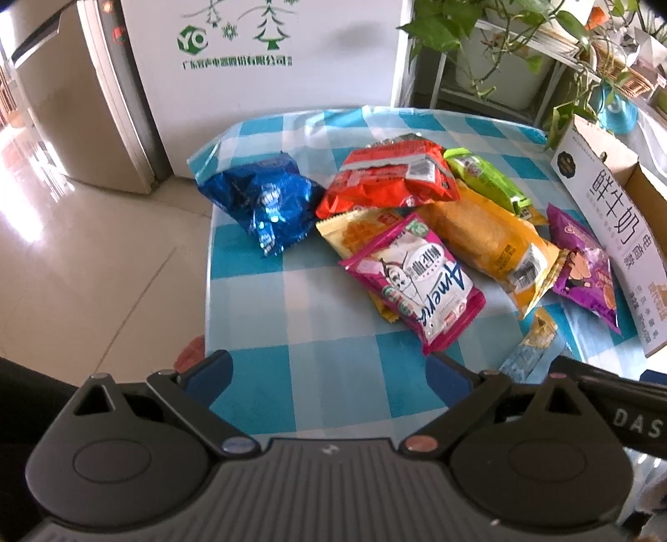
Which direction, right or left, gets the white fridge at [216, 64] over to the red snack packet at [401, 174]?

right

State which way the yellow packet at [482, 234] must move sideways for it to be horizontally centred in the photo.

left

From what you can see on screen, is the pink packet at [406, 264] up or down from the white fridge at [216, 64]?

down

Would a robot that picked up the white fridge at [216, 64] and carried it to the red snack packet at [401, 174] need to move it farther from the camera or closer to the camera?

closer

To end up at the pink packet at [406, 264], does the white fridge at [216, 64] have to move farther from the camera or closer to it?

closer

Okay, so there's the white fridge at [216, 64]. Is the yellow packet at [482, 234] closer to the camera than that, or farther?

closer

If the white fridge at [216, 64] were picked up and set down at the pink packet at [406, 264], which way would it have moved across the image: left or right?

right

